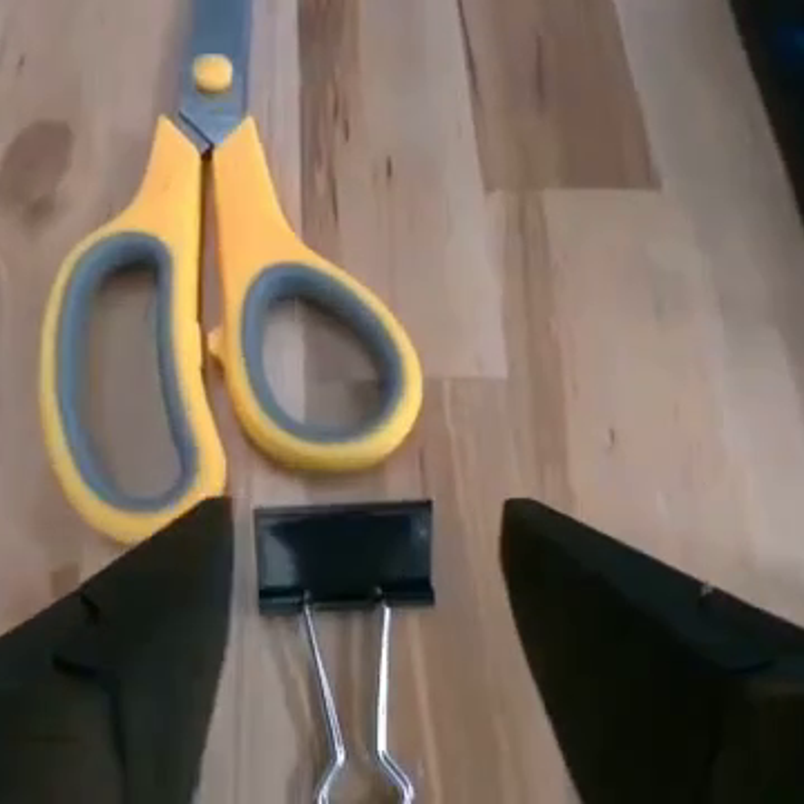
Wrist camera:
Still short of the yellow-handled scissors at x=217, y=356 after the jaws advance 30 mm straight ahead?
yes

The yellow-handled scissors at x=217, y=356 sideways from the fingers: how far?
left 30 mm

